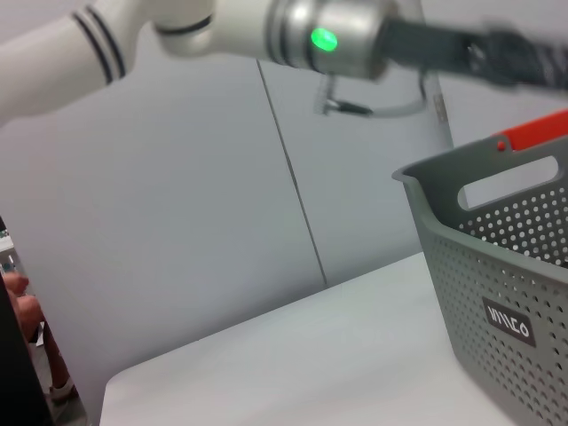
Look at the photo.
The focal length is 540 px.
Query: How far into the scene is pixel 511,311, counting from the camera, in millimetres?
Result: 360 millimeters or so.
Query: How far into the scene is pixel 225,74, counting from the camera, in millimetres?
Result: 784 millimeters or so.
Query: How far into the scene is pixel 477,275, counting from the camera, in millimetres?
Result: 392 millimeters or so.
